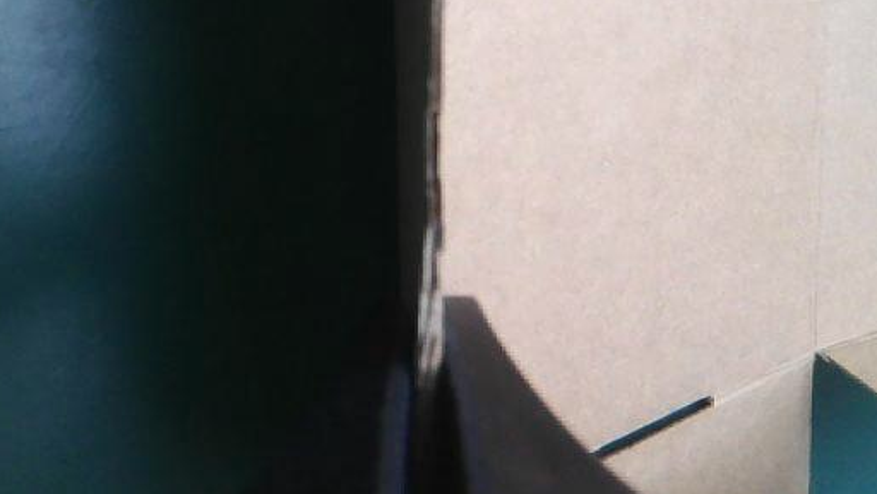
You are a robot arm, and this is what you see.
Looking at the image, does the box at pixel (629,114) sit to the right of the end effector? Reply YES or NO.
YES
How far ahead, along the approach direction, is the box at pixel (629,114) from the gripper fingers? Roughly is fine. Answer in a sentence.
Along where the gripper points, the separation between its tips and the box at pixel (629,114) is 132 mm.
